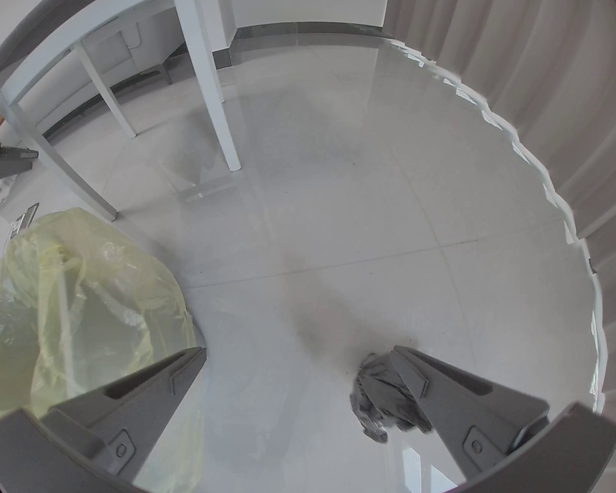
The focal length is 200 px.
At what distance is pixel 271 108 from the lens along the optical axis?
21.07 inches

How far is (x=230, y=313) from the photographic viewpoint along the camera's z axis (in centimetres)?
29.5

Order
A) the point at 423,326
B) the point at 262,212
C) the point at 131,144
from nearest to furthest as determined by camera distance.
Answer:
1. the point at 423,326
2. the point at 262,212
3. the point at 131,144

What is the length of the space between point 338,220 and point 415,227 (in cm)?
15.5

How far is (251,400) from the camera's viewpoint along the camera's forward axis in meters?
0.242

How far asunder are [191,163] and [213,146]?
0.072m

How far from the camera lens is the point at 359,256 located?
1.118ft

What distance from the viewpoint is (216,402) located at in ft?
0.776

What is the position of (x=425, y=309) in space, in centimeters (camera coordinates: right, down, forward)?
(19.7, 10.4, 30.4)

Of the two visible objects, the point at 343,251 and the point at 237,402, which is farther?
the point at 343,251

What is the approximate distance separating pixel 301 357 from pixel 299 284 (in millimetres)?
111

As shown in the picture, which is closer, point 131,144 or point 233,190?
point 233,190

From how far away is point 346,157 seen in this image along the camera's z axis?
443 mm

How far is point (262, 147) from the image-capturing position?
1.488 feet

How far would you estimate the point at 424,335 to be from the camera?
0.941ft

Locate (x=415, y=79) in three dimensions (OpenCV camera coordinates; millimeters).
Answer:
(514, -782, 723)

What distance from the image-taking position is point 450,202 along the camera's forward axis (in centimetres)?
40.0

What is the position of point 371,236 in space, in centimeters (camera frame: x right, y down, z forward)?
(11.4, -1.8, 35.8)

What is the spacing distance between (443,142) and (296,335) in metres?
0.647

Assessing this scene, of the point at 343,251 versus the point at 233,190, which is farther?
the point at 233,190

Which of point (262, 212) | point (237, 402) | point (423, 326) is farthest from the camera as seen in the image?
point (262, 212)

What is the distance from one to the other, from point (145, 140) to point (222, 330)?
2.142 feet

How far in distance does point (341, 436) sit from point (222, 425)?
0.177 metres
